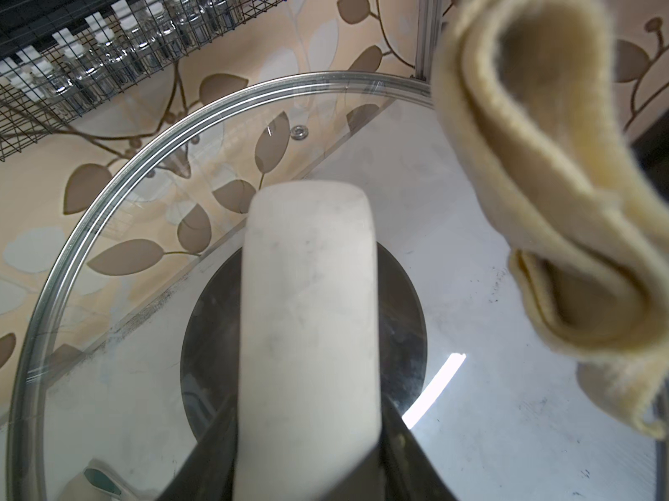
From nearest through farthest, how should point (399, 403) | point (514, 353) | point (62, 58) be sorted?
point (62, 58), point (399, 403), point (514, 353)

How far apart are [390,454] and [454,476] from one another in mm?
333

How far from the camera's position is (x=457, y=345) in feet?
1.273

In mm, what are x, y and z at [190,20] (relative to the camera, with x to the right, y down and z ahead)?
(-129, -191, 236)

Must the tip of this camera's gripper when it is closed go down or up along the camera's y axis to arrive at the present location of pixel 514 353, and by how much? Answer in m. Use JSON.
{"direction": "down", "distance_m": 0.071}

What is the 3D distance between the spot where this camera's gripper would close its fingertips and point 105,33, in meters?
0.291

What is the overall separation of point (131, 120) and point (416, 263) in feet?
1.529

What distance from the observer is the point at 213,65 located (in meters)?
0.409

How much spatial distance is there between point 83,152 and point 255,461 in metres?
0.462

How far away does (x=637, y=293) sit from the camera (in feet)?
0.243

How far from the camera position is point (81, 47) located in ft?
0.642

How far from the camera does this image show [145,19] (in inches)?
8.48

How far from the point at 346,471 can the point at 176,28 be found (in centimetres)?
31.9

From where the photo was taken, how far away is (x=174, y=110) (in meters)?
0.402

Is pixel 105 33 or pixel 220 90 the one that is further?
pixel 220 90

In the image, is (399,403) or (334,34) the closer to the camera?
(399,403)

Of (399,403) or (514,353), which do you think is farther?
(514,353)

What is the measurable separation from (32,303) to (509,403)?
689mm

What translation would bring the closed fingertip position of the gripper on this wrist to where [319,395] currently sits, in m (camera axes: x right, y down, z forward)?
(0.005, -0.015, -0.021)

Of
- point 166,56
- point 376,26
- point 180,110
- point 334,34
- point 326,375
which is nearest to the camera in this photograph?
point 326,375

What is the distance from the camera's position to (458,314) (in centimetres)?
40.8

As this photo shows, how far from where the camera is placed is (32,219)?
34.6cm

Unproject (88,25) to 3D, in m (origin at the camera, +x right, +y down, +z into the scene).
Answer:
(-0.186, -0.159, 0.193)

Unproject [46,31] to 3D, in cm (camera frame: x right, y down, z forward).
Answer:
(-20.4, -14.6, 17.9)

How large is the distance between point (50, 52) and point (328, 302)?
0.276 meters

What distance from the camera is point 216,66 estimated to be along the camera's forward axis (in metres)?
0.412

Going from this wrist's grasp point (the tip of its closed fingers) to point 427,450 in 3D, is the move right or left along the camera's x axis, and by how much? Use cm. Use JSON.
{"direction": "right", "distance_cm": 11.7}
